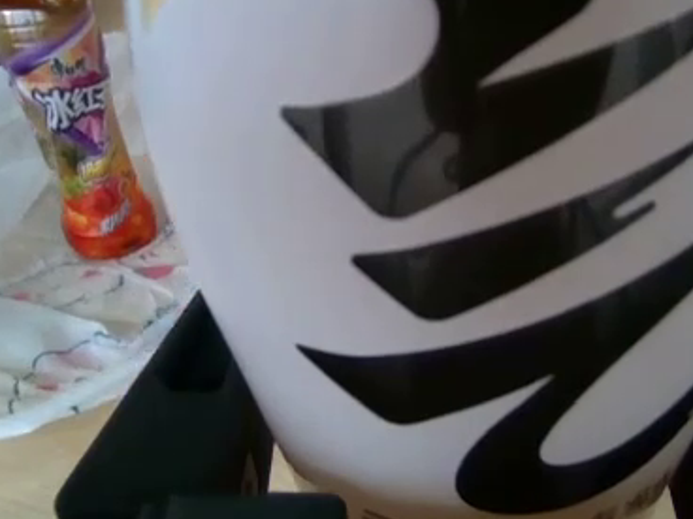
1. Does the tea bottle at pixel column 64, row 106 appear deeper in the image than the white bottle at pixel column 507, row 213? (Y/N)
Y
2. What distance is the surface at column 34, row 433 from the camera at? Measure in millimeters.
About 343 millimetres
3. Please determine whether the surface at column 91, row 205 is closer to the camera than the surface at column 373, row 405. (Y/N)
N
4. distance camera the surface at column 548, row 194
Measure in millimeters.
About 50 millimetres
